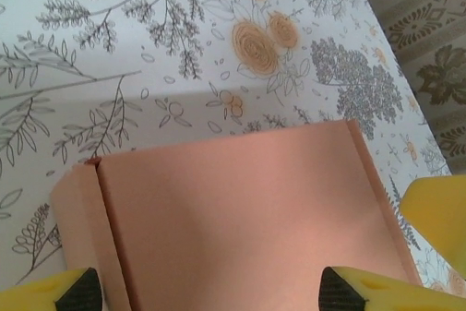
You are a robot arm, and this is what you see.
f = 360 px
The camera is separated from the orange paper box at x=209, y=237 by 11.8 centimeters.
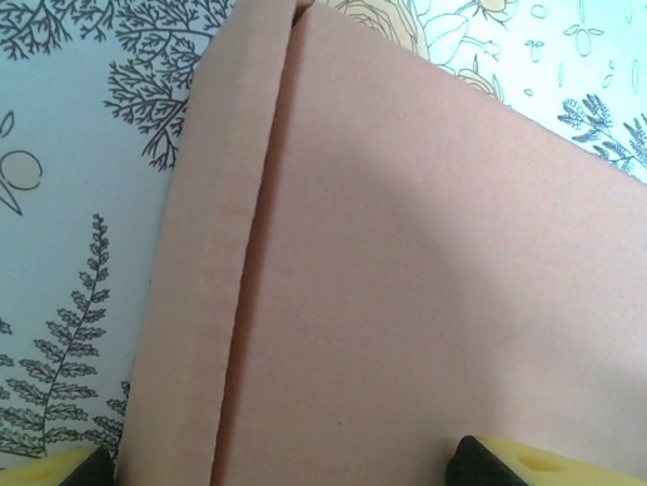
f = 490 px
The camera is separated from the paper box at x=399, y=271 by 8.5 centimeters.
